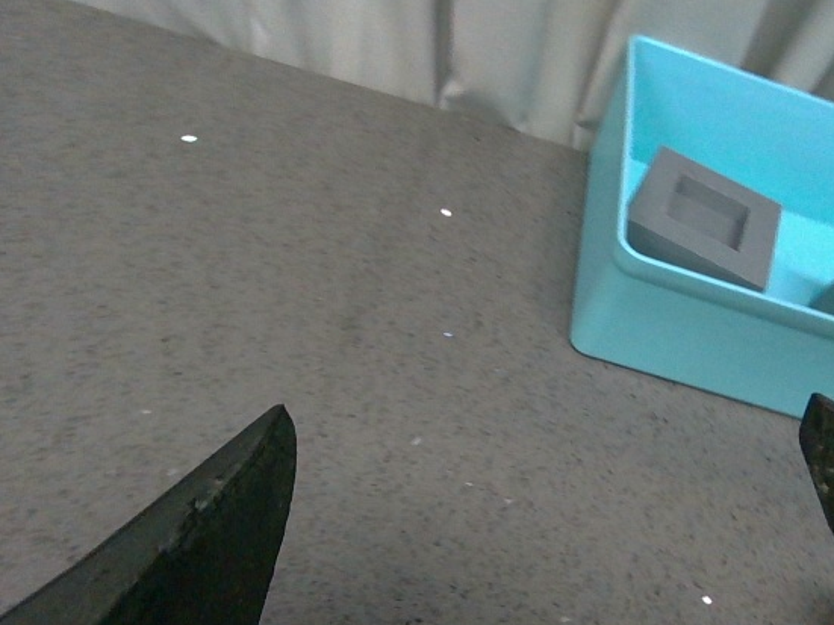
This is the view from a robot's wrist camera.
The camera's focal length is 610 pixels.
[request] If I wanted my jaws lined up with the square-recess cube at (698, 220), how far would I slide sideways?
[reply] right by 12.2 centimeters
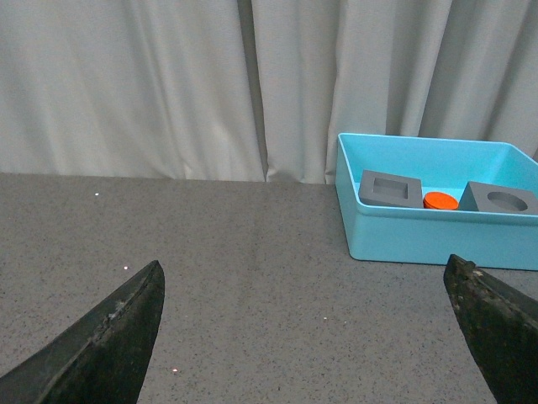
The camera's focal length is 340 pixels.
[request] If I wanted my jaws lined up with the blue box at (382, 233), how far would I slide sideways?
[reply] right by 14.3 centimeters
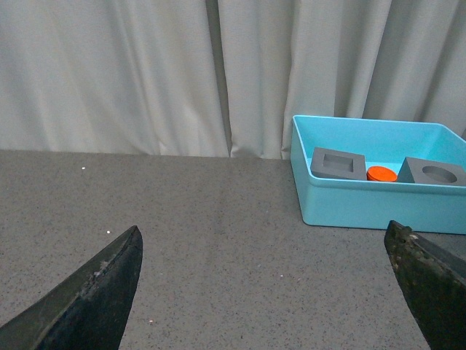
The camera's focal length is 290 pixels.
[request] If I wanted my jaws lined up with the blue box at (330, 202), how far would I slide sideways?
[reply] right by 14.2 centimeters
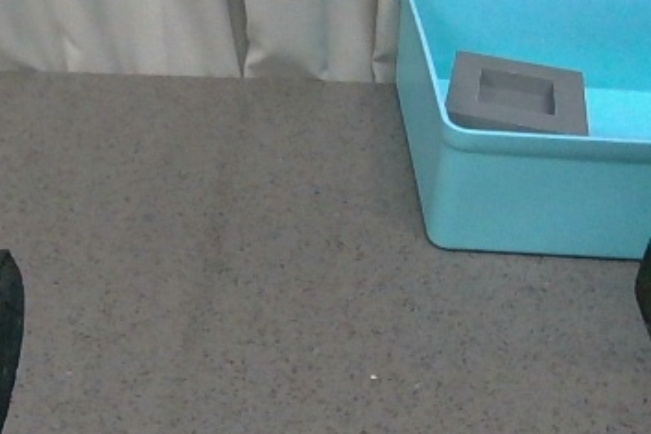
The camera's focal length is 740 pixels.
[request] If I wanted my jaws lined up with the blue box at (500, 191), how far would I slide sideways?
[reply] right by 14.3 centimeters
